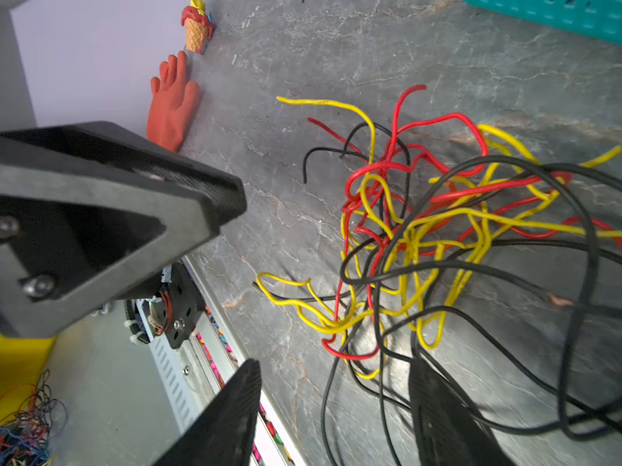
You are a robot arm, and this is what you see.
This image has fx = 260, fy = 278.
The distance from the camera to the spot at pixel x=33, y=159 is 89 mm.
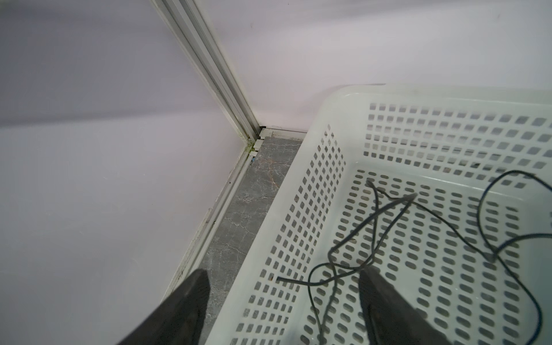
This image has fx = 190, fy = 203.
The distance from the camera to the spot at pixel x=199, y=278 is 87 mm.
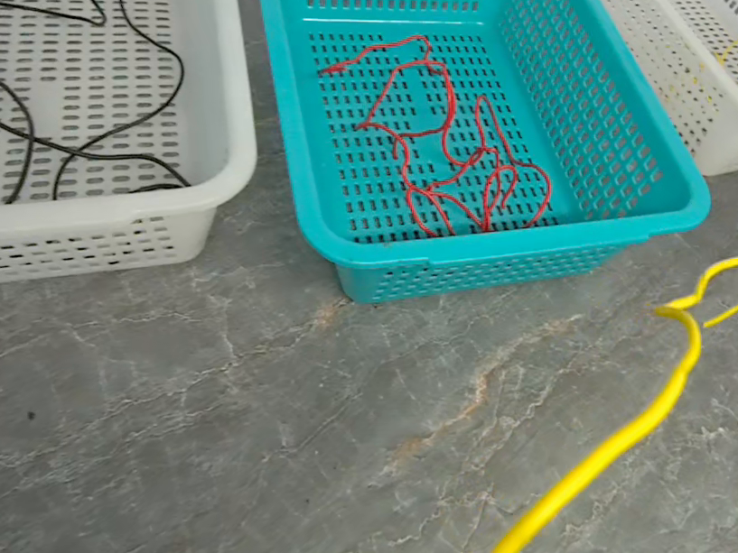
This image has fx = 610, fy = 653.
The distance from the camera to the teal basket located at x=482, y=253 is 323 mm.
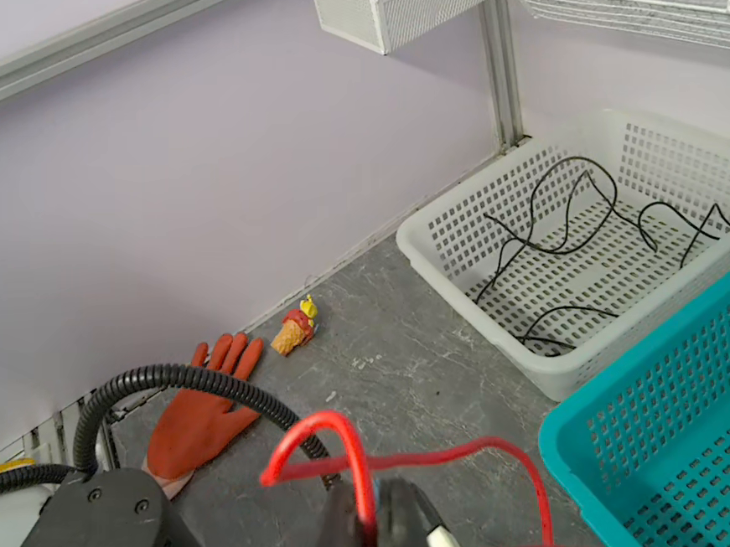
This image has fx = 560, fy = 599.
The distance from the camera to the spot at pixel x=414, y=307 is 713 mm.
